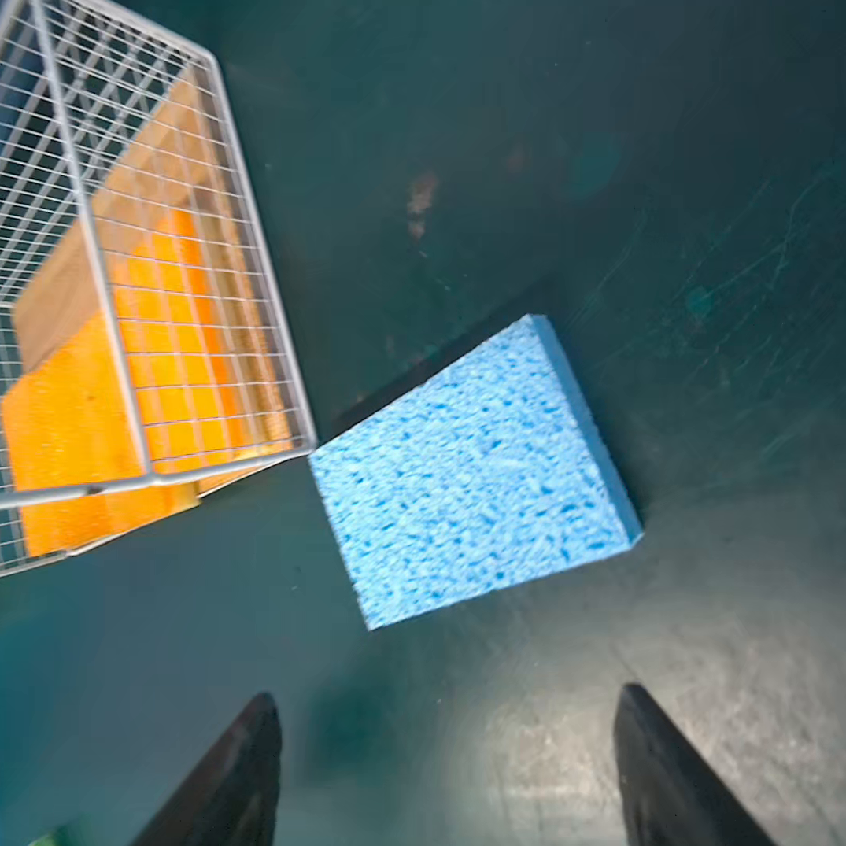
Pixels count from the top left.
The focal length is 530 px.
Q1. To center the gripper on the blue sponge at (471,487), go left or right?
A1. right

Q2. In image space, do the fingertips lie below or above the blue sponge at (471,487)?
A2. below

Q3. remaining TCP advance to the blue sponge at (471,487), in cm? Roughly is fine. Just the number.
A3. 10

